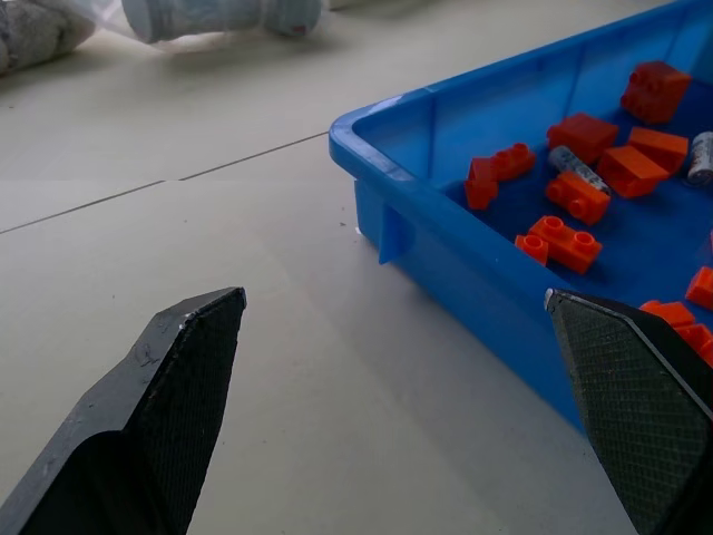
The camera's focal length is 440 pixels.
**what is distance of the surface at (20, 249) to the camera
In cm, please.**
Approximately 21.3 cm.

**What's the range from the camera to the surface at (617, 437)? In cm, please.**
I'd say 7.3 cm.

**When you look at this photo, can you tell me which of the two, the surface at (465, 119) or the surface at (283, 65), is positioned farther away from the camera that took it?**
The surface at (283, 65), by depth.

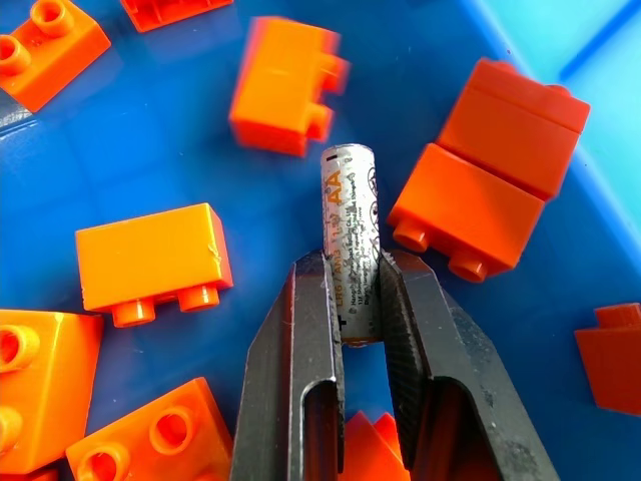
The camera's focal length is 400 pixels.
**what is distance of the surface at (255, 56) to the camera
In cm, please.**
Approximately 10.6 cm.

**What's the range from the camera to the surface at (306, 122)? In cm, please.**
I'd say 10.2 cm.

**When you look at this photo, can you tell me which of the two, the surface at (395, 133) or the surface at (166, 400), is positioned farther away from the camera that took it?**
The surface at (395, 133), by depth.

